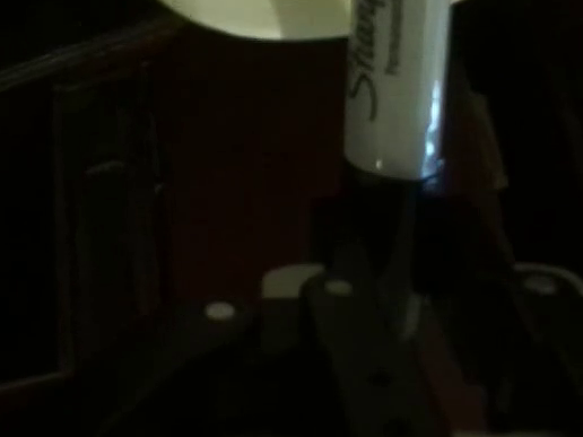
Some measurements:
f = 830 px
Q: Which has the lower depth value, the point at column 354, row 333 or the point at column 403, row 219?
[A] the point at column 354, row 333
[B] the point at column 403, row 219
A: A
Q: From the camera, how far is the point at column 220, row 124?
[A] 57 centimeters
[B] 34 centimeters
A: B
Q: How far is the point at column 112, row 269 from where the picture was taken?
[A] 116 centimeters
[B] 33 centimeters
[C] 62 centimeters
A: B
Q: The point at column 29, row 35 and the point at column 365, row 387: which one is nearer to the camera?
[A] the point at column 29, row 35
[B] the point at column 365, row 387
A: B
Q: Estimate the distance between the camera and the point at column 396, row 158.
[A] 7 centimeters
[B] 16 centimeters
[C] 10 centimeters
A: B
